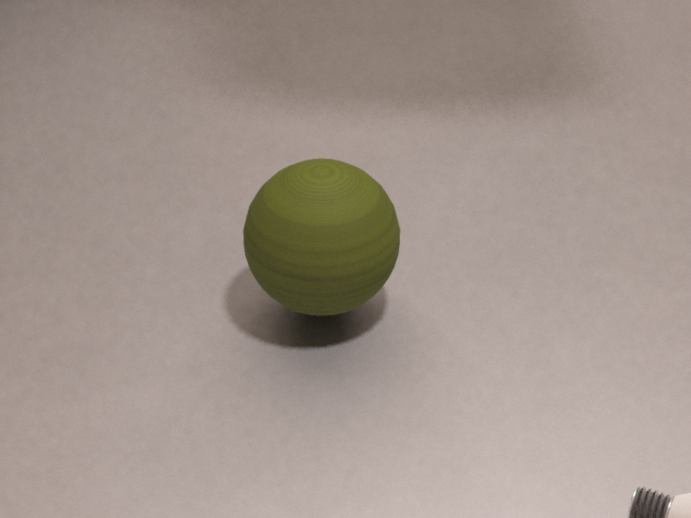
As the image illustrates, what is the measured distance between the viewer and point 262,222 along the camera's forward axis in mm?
572

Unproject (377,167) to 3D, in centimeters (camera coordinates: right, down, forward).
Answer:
(1.4, -3.8, 68.3)

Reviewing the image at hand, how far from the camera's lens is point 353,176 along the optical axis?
0.58 meters

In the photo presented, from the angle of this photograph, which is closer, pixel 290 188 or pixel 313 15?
pixel 290 188

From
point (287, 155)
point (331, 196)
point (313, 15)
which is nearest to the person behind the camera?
point (331, 196)

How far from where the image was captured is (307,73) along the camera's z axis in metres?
0.75

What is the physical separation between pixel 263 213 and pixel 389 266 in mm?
49

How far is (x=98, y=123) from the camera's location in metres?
0.71

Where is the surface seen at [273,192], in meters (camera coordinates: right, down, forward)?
(-0.025, -0.024, 0.574)

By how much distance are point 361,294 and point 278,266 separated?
3.2cm

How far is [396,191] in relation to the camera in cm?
66.8

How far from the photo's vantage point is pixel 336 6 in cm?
80.2

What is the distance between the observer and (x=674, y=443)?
544 millimetres

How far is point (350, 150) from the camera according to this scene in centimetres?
69.3

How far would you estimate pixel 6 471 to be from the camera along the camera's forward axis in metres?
0.53

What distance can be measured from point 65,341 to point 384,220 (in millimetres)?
123

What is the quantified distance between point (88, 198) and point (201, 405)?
139mm

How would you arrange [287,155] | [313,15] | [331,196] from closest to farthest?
[331,196], [287,155], [313,15]

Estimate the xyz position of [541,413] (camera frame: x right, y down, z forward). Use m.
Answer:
(0.067, 0.053, 0.555)

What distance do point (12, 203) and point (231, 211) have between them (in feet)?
0.29

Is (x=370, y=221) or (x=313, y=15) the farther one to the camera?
(x=313, y=15)

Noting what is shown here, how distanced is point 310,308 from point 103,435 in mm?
87
